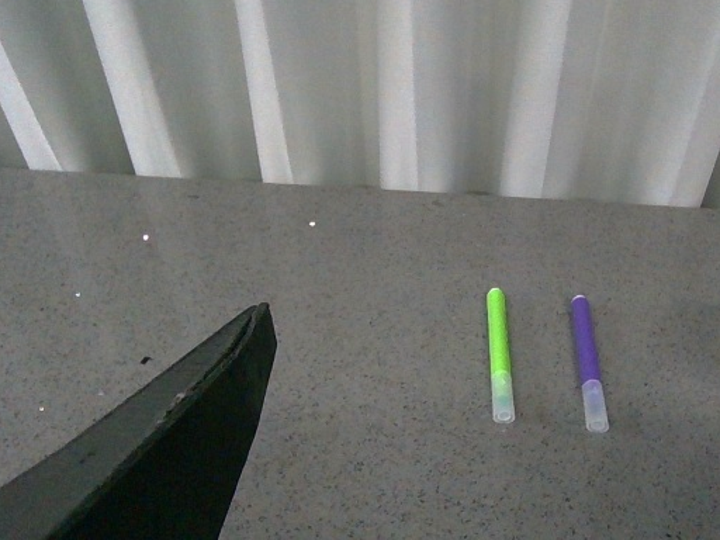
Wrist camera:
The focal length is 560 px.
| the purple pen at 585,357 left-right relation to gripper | right |
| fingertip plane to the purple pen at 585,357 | 9.9 inches |
